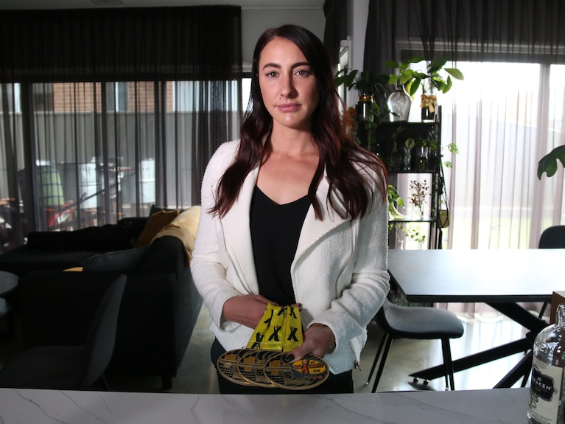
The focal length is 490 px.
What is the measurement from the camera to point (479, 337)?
3.33 meters

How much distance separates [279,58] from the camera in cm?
102

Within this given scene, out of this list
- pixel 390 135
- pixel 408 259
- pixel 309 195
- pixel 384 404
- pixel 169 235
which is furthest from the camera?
pixel 390 135

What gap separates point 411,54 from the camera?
3.91 m

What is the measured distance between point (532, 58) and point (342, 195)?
358cm

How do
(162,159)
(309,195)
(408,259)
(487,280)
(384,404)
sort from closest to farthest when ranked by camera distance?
(384,404) < (309,195) < (487,280) < (408,259) < (162,159)

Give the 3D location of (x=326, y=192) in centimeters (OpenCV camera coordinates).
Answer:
(10, -4, 106)

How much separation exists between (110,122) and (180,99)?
2.59ft

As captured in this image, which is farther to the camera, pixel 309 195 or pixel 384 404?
pixel 309 195

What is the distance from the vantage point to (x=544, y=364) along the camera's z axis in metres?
0.70

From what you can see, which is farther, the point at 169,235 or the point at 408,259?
the point at 169,235

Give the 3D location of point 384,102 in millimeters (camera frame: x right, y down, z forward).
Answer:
(752, -807, 3628)

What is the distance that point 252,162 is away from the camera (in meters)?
1.14

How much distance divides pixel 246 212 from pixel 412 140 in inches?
95.9

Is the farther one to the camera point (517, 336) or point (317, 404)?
point (517, 336)

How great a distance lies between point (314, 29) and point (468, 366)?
3.81 m

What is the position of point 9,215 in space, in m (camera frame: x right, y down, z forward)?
(-2.98, 0.04, 5.29)

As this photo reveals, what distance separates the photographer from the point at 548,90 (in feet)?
12.8

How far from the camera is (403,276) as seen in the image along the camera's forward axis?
2055mm

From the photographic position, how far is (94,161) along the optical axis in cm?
524

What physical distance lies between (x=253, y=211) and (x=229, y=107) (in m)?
4.18

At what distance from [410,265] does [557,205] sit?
2.44 m

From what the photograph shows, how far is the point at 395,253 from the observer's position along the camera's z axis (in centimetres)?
253
